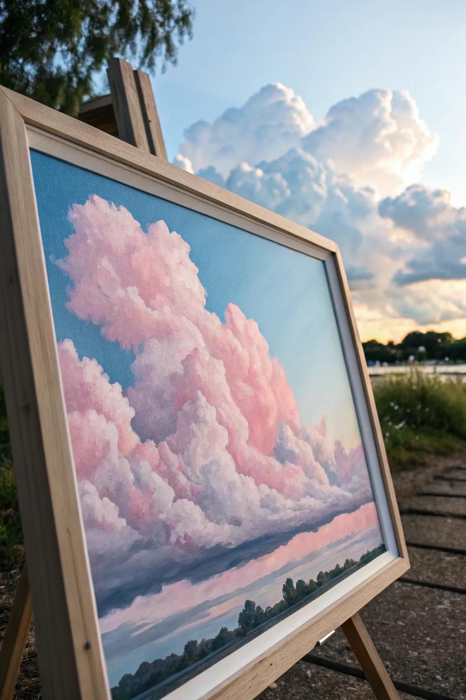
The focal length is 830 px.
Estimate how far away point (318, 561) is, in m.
1.13
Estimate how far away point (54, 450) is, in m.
0.84
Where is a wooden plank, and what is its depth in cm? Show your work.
Position in the image: (372, 414)
Edge pixels: (338, 249), (408, 568)
Apparent size = sqrt((408 - 338)**2 + (568 - 249)**2) = 327 px
Physical size ~ 53.0 cm
Distance = focal length * physical size / apparent size = 830 * 53.0 / 327 = 134.5 cm
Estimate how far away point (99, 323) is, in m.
0.93
